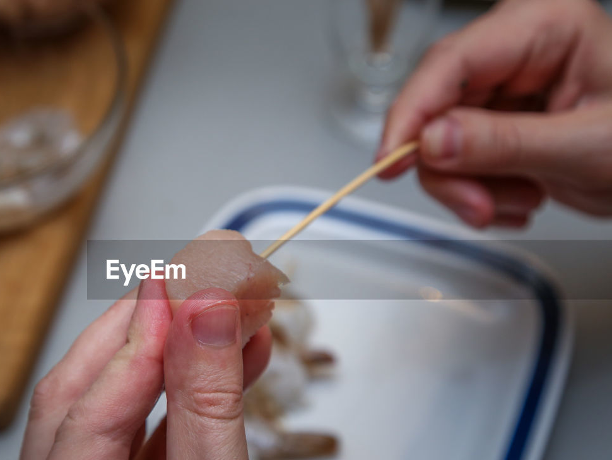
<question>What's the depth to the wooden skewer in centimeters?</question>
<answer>32.5 centimetres.</answer>
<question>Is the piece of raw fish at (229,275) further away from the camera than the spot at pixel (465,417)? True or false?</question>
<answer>False.</answer>
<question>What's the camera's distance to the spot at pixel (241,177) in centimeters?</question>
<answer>43.2 centimetres.</answer>
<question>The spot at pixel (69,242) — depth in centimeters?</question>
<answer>40.4 centimetres.</answer>
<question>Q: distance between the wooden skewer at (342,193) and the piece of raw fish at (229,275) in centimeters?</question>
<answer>5.6 centimetres.</answer>
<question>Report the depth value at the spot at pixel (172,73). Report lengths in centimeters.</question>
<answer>46.4 centimetres.</answer>
